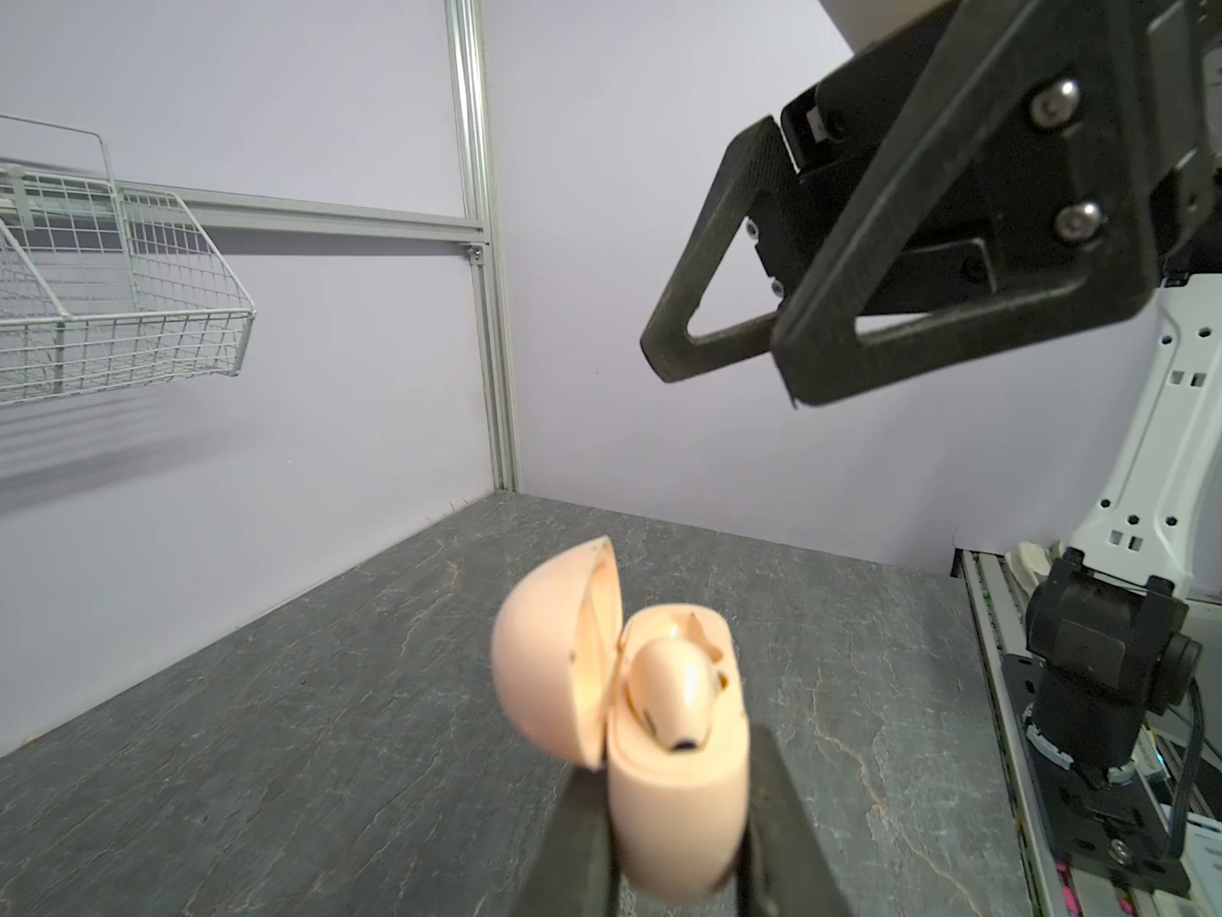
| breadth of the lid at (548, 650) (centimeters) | 1.9 |
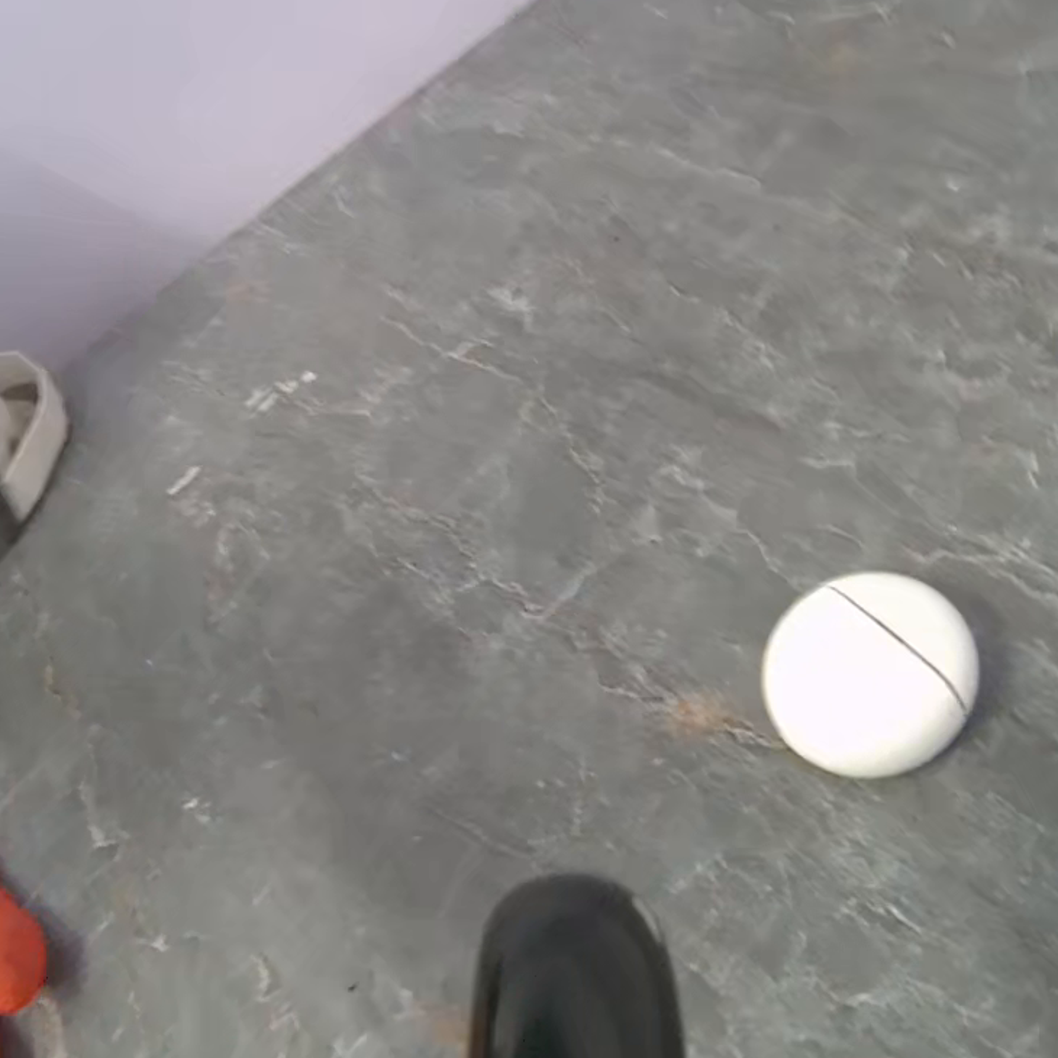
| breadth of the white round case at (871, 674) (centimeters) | 5.0 |
